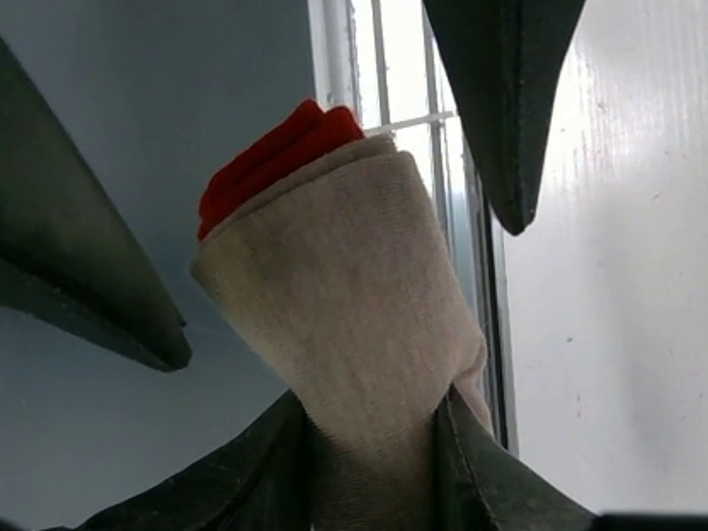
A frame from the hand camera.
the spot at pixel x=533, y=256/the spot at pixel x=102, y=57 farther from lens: The spot at pixel x=102, y=57.
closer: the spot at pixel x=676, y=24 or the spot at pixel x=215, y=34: The spot at pixel x=676, y=24.
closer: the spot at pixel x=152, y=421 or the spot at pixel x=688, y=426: The spot at pixel x=688, y=426.
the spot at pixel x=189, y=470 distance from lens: 92 millimeters.
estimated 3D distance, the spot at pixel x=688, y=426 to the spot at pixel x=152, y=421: 354 millimeters.
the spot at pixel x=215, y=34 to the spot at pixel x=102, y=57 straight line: 104 millimeters.
